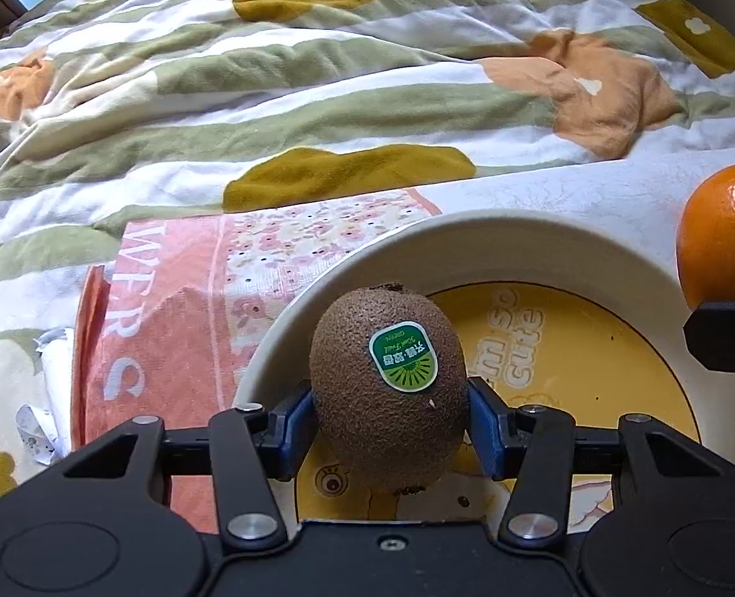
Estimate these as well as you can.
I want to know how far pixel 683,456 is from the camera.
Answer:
8cm
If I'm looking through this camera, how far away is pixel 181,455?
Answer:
10cm
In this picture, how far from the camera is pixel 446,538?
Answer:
6cm
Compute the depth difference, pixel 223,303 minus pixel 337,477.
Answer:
4cm
